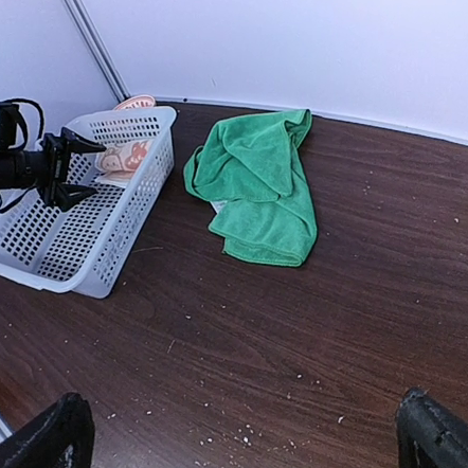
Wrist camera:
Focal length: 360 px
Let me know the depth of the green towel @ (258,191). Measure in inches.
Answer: approximately 20.1 in
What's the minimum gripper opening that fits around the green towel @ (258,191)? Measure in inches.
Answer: approximately 7.2 in
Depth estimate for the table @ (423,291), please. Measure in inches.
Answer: approximately 15.0 in
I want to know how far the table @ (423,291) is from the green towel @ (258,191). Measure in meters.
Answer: approximately 0.262 m
